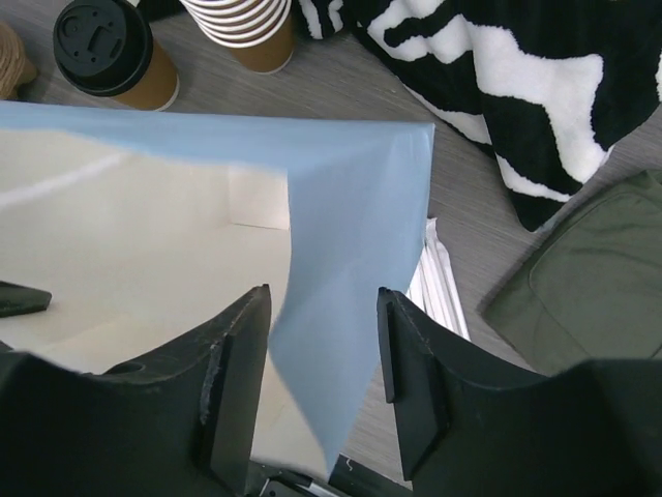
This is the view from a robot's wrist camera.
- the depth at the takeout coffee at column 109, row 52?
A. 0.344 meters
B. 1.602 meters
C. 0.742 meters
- A
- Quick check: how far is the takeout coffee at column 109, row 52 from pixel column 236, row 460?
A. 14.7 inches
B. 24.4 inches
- A
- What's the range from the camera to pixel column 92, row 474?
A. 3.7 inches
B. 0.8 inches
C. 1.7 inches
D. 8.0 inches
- C
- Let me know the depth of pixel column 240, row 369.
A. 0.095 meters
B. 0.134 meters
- A
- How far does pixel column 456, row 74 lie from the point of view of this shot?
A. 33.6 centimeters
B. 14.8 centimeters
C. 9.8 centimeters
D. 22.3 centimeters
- A
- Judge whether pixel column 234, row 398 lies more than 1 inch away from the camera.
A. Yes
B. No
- A
